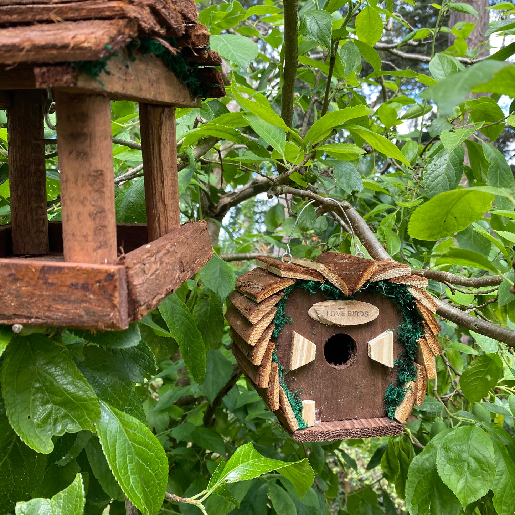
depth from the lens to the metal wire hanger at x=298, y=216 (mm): 703
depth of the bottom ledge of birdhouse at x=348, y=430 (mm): 654
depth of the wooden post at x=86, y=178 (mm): 489
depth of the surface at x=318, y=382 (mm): 667
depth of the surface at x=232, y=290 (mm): 706
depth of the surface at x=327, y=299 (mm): 653
